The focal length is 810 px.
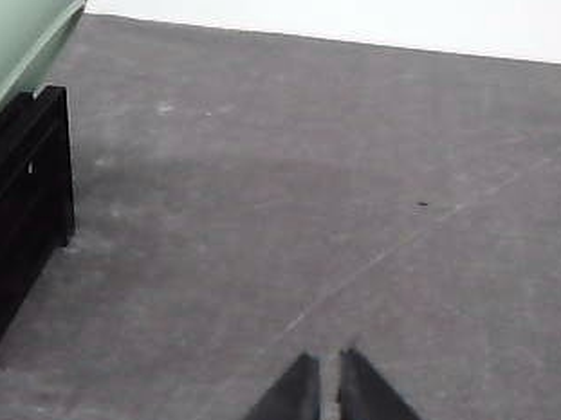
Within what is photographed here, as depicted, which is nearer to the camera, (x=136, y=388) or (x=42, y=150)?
(x=136, y=388)

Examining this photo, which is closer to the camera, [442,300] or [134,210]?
[442,300]

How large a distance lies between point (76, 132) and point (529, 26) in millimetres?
403

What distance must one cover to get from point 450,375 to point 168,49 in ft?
1.32

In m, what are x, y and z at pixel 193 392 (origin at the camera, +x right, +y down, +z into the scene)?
(-0.033, 0.070, 0.318)

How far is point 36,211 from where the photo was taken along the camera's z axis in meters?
0.36

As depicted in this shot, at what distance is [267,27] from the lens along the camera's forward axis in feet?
2.35

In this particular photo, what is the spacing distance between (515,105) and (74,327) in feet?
1.27

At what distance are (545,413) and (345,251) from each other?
0.432ft

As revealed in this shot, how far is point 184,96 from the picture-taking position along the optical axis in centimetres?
57.2

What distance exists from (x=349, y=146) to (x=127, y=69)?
0.19m

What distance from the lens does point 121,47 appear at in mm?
645

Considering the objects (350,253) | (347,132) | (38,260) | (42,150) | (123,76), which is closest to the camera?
(42,150)

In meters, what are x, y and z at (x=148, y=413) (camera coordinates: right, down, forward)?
(-0.048, 0.075, 0.307)

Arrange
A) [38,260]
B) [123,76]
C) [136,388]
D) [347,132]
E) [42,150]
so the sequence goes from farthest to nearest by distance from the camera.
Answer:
[123,76] → [347,132] → [38,260] → [42,150] → [136,388]

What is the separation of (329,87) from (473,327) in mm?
288

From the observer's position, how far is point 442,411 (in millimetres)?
316

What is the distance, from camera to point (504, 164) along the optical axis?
51.3 cm

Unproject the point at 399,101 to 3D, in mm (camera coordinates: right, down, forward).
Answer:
(88, -80, 594)

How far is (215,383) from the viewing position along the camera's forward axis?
32.4 cm

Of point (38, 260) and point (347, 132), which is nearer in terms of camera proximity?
point (38, 260)

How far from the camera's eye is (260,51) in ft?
2.18

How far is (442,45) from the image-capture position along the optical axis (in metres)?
0.71
